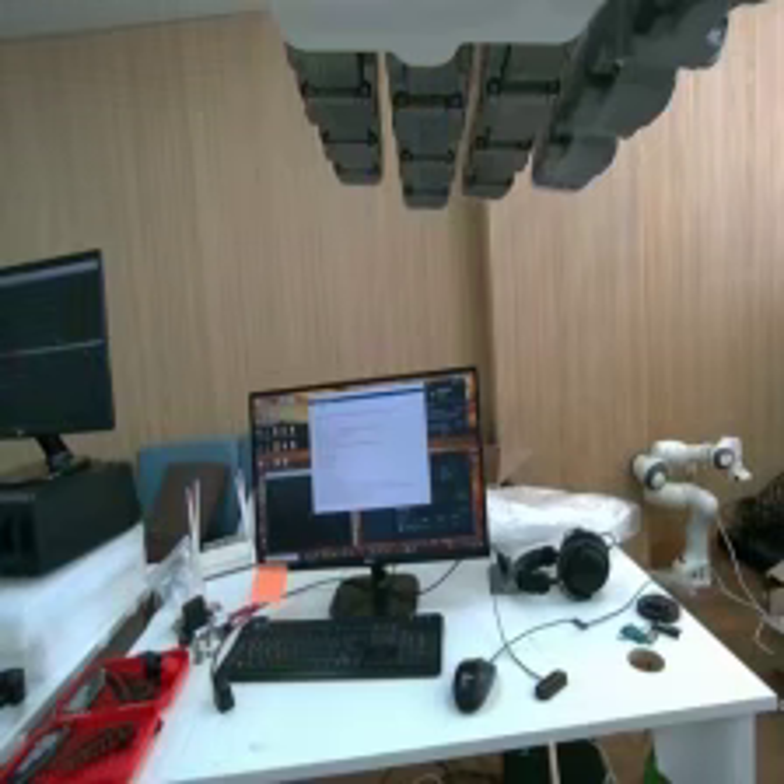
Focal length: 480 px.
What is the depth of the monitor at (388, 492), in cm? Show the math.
Physical span ≈ 52.8 cm
Endpoints: (258, 502), (484, 486)
Span in the image = √((484 - 258)² + (502 - 486)²) = 227 px
Distance = focal length · physical span / span in the image = 480 · 52.8 / 227 = 111.6 cm
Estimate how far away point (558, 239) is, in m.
2.62
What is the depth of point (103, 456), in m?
2.84
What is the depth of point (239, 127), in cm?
277.3
